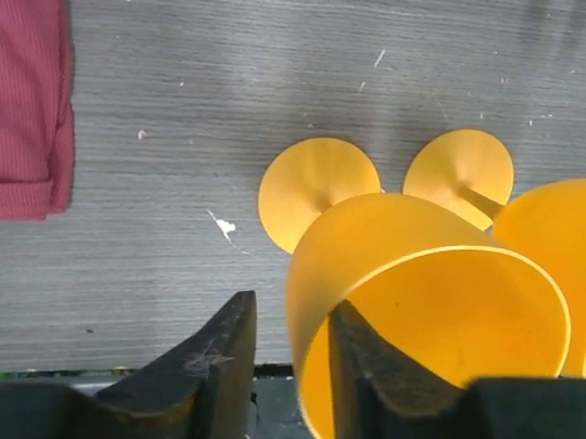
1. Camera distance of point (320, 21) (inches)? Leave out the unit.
10.3
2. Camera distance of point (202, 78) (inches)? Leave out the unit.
10.3
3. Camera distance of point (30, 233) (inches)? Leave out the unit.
10.7
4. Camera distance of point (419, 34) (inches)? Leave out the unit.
10.8
